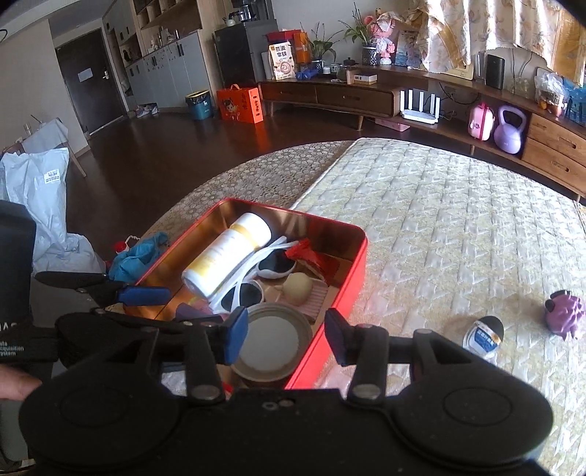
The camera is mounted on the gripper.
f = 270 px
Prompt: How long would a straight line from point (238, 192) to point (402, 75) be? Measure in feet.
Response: ~5 feet

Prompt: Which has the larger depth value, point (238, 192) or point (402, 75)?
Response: point (402, 75)

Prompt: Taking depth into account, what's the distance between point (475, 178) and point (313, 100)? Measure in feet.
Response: ~6 feet

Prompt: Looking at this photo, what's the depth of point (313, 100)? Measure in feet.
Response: ~6 feet

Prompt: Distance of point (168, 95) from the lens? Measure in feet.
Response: ~10 feet

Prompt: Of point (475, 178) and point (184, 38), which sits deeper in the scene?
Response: point (184, 38)

